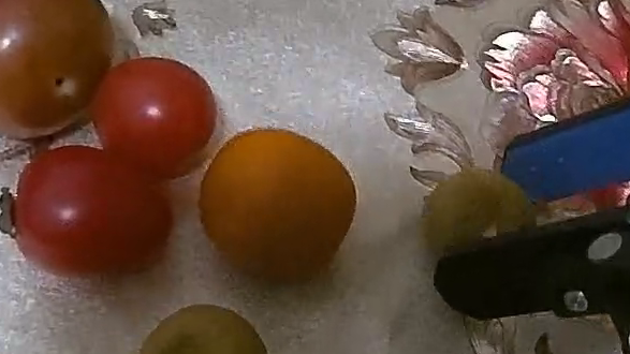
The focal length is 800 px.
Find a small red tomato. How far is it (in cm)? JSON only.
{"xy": [154, 111], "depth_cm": 17.3}
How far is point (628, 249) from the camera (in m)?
0.120
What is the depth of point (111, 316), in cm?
17.3
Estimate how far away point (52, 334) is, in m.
0.170
